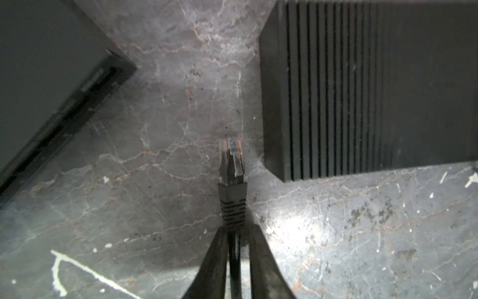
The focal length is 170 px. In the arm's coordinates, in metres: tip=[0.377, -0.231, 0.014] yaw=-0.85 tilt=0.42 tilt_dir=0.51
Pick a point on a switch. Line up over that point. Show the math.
Switch: at (51, 90)
Spot straight below the gripper: (236, 238)
Offset right in the picture ≈ -0.069 m
Offset up in the picture ≈ 0.070 m
Picture right, in the arm's axes = (cos(yaw), sin(yaw)) = (cos(-0.85), sin(-0.85)) = (0.660, -0.751)
Picture up, in the arm's axes = (-sin(yaw), cos(yaw)) = (0.751, 0.660)
Move = offset right × picture right + offset up × picture up = -0.069 × (0.660, -0.751) + 0.070 × (0.751, 0.660) = (0.007, 0.098) m
New position = tip + move = (0.377, -0.231) + (0.007, 0.098) = (0.384, -0.133) m
Length of the move = √(0.007² + 0.098²) = 0.098 m
Lined up already (within 0.02 m)? 0.098 ≥ 0.02, so no
